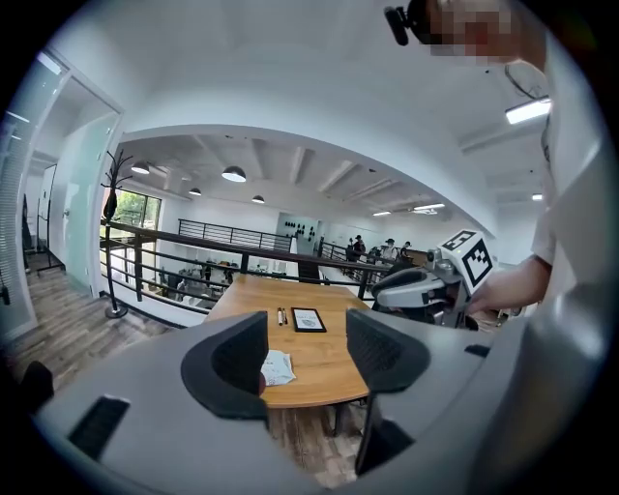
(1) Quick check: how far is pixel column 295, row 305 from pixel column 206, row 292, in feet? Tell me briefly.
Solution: About 19.9 ft.
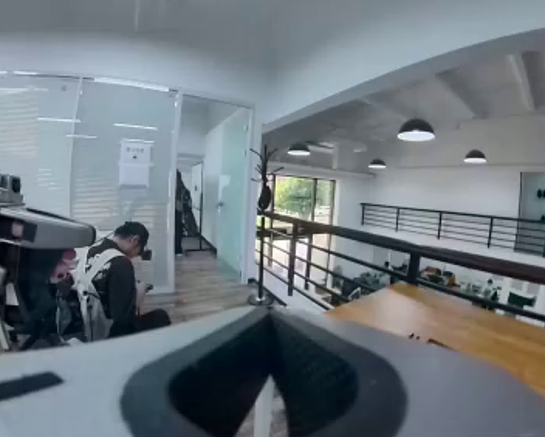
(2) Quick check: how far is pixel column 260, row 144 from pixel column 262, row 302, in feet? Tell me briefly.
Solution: About 6.2 ft.
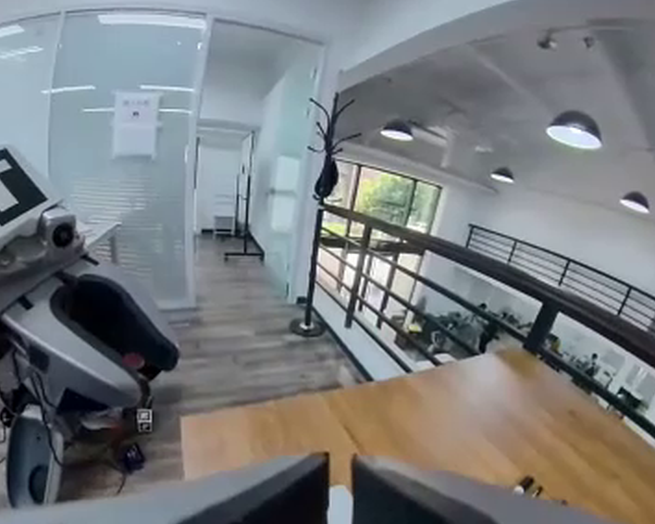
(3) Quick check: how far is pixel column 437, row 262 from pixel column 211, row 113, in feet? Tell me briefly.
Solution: About 18.4 ft.
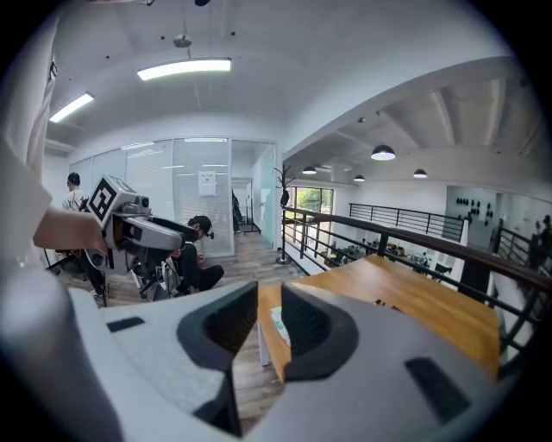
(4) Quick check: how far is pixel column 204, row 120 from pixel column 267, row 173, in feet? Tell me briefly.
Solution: About 5.6 ft.
